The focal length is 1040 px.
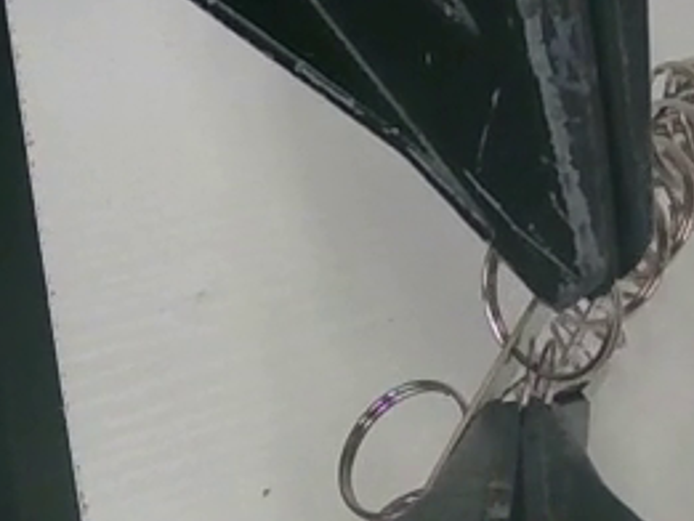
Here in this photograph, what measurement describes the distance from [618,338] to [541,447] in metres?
0.168

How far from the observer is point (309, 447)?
294mm

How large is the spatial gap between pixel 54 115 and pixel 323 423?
13.0 centimetres

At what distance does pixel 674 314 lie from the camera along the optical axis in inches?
11.52

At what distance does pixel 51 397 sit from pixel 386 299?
99 millimetres

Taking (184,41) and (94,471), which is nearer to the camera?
(94,471)

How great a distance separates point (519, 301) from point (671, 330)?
0.148ft

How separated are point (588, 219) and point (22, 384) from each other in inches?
9.17

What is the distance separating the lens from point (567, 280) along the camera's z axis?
0.419 ft

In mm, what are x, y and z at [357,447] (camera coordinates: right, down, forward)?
(3, 53, 293)

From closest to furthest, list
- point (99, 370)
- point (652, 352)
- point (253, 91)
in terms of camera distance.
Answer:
point (652, 352) < point (99, 370) < point (253, 91)

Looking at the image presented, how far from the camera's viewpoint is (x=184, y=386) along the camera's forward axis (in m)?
0.306

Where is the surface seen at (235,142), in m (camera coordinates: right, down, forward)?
(-0.033, -0.036, 0.330)

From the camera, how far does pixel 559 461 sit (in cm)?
11.5

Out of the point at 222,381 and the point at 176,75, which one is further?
the point at 176,75

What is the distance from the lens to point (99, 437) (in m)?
0.304

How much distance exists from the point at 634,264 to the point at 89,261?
0.225 meters

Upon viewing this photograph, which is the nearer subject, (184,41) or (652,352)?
(652,352)

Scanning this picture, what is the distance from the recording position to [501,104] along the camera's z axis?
0.120 m

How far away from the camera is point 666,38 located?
1.061 feet

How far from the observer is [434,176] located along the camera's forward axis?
135mm

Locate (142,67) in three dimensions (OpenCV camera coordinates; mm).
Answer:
(-62, -60, 343)

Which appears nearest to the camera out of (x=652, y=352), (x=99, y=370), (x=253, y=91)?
(x=652, y=352)
